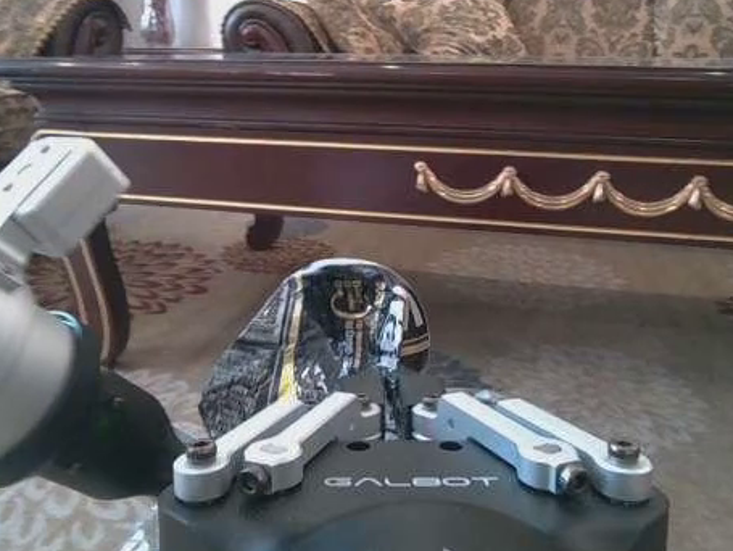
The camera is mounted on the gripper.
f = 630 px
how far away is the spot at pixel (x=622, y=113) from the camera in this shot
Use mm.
approx. 718 millimetres
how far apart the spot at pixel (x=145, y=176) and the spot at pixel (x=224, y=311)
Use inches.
approx. 17.7 inches
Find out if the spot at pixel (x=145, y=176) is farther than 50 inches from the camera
no
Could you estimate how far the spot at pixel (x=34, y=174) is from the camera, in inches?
approx. 8.9 inches
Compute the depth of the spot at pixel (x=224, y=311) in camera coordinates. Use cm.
approx. 129.5 centimetres
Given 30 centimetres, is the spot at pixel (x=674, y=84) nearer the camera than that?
no
